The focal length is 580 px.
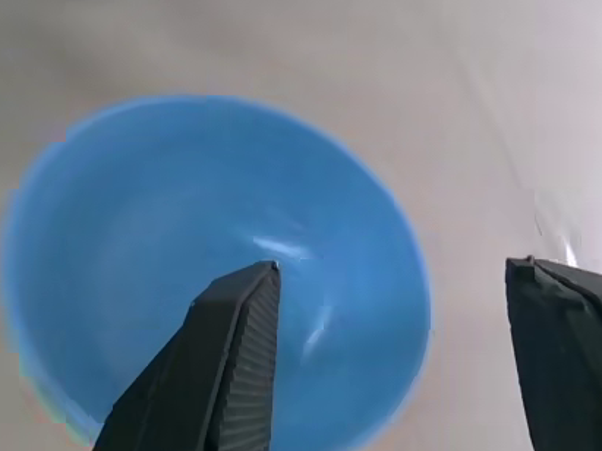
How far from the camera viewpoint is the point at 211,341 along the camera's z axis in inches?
2.89

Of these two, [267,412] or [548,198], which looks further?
[548,198]

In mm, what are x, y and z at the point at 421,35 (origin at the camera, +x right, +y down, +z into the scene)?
(86, -135, 403)

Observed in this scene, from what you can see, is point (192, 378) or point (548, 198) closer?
point (192, 378)

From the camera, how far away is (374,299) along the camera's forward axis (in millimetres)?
230

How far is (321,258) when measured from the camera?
9.47 inches

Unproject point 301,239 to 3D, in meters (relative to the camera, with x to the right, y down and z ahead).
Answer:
(0.000, 0.006, 0.240)

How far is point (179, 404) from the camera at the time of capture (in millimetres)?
65

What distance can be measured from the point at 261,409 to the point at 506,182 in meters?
0.32

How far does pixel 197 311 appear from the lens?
0.260 feet

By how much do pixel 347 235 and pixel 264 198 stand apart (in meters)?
0.04

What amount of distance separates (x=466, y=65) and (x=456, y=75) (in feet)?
0.06

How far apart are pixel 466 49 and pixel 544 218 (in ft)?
0.46

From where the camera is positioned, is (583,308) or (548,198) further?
(548,198)

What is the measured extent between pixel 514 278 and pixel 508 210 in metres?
0.28

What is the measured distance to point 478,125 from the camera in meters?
0.38

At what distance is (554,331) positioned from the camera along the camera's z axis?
7.5cm

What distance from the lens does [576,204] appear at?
385 millimetres

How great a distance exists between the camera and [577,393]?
68 millimetres

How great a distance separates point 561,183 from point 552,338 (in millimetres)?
348

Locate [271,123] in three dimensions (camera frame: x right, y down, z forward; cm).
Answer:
(-1.1, -3.8, 21.7)
